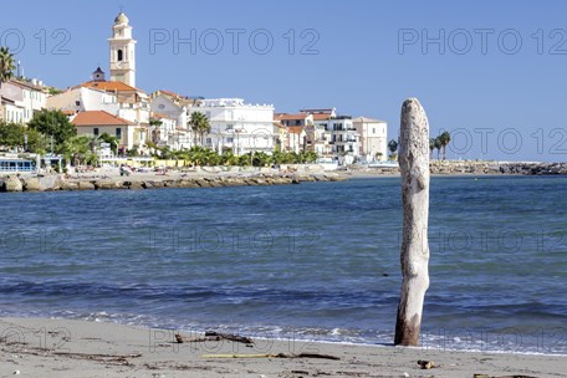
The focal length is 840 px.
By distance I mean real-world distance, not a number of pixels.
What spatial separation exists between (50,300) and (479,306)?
8012 millimetres

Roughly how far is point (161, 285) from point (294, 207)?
38.6 meters

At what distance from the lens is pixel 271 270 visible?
20752mm

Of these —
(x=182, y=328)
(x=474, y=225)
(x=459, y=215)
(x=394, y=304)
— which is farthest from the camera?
(x=459, y=215)

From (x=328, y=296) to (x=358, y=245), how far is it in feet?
38.3

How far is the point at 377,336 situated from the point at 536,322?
3.02 metres

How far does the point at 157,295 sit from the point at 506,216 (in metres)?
31.8

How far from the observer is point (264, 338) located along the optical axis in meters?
11.7

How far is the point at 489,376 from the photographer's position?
28.2ft

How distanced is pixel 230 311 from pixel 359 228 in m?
21.9

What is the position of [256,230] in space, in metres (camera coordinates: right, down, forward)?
(-1.12, 1.74, 34.96)

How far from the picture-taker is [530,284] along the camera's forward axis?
1829 cm

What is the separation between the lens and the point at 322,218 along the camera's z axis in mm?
43847

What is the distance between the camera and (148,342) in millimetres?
11009

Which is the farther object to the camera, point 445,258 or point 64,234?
point 64,234

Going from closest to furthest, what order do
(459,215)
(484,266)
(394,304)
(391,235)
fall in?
(394,304) < (484,266) < (391,235) < (459,215)

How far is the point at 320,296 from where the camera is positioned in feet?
53.2

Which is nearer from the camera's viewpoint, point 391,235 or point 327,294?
point 327,294

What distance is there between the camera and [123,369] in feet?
27.9

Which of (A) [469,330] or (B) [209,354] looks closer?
(B) [209,354]

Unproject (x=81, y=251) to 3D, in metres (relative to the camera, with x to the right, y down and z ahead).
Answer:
(-6.25, 1.94, 25.84)

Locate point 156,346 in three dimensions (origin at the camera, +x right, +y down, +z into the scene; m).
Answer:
(-1.63, 2.01, 10.68)

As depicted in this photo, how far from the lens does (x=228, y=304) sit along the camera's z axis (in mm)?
15375
